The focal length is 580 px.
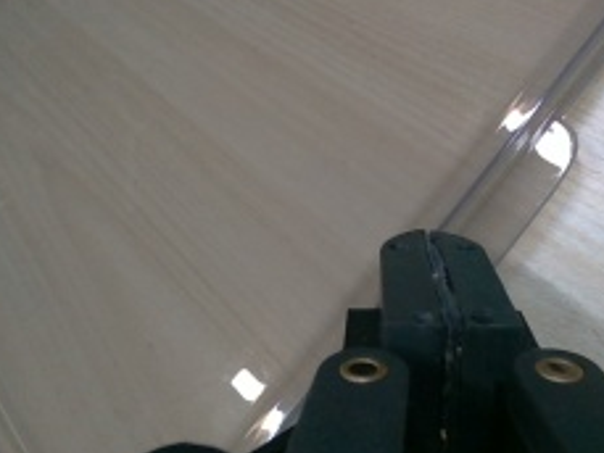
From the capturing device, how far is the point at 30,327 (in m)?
0.161

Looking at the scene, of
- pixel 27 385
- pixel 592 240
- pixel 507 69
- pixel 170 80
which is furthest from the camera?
pixel 170 80

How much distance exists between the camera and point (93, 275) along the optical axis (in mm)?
158

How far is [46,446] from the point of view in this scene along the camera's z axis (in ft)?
0.465

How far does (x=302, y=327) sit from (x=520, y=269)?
0.155ft

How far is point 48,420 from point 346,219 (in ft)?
0.285

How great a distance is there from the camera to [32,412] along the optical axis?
0.486 ft

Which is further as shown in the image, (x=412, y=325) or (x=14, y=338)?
(x=14, y=338)

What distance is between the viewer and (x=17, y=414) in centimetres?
15.0

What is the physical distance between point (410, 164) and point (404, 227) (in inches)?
0.61

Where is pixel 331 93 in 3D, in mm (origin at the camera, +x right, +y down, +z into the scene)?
(8, -34, 147)

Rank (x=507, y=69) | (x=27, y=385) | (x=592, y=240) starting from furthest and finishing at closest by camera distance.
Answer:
(x=27, y=385)
(x=507, y=69)
(x=592, y=240)

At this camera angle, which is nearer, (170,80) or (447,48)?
(447,48)

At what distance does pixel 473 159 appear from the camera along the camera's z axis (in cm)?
12.1

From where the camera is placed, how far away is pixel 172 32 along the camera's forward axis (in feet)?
0.613

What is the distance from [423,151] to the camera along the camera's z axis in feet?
0.419

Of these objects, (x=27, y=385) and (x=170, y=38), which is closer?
(x=27, y=385)

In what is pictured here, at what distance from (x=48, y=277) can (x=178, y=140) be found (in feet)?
0.169

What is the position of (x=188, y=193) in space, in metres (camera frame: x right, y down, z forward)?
(-0.029, -0.008, 0.155)

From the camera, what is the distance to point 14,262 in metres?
0.175

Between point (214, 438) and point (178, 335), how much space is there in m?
0.027

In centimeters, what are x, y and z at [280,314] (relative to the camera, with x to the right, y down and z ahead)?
(-0.4, 1.9, 12.7)
